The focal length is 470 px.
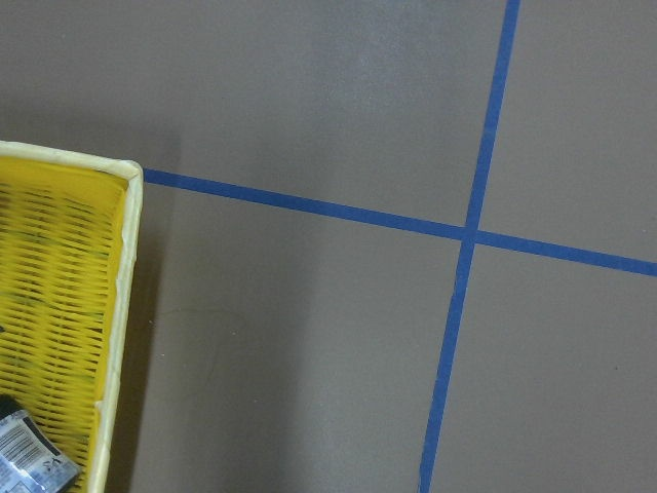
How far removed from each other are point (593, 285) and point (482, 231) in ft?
0.303

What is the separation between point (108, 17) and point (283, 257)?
223mm

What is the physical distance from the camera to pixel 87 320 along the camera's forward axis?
33.8 cm

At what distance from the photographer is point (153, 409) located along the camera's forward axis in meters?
0.350

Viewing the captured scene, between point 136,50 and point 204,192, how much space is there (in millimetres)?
118

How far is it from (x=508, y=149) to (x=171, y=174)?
0.252 meters

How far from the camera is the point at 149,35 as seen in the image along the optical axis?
354 mm

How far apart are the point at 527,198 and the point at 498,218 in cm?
2.6

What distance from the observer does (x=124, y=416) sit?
13.75 inches

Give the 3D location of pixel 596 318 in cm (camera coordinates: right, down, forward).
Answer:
(20.1, 5.5, 35.4)

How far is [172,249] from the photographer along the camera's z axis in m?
0.351

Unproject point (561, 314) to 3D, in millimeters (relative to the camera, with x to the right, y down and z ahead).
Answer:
(174, 52, 354)

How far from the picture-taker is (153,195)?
13.87 inches

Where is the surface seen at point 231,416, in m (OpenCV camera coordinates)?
(-0.072, 0.127, 0.351)

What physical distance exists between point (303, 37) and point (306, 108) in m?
0.053

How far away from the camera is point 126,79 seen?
0.354m

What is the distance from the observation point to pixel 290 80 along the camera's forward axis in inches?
13.96

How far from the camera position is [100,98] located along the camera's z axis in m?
0.353
